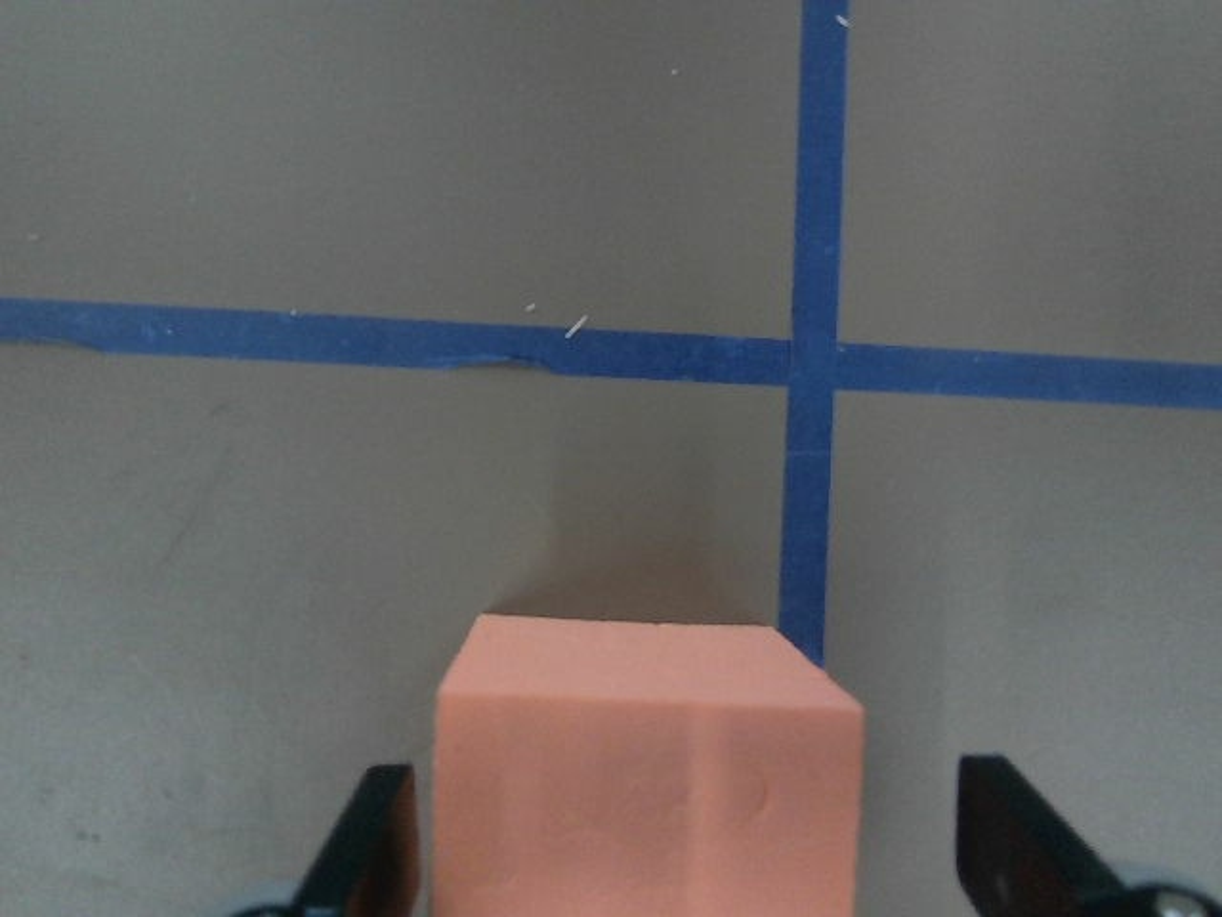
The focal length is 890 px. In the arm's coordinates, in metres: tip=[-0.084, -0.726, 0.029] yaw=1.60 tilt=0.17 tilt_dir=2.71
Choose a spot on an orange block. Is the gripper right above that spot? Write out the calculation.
Orange block: pixel (631, 768)
Spot straight below the gripper: (680, 781)
Gap right in the image ≈ -0.012 m
Gap up in the image ≈ 0.013 m
Image right, in the arm's axes = (cos(yaw), sin(yaw)) = (cos(1.60), sin(1.60)) = (-0.029, 1.000)
Image up, in the arm's axes = (-sin(yaw), cos(yaw)) = (-1.000, -0.029)
Move = gap right · image right + gap up · image up = -0.012 · (-0.029, 1.000) + 0.013 · (-1.000, -0.029) = (-0.013, -0.012) m
New position = tip + move = (-0.084, -0.726) + (-0.013, -0.012) = (-0.097, -0.738) m
Length of the move = √((-0.013)² + (-0.012)²) = 0.018 m
Lined up (within 0.02 m)? 0.018 < 0.02, so yes
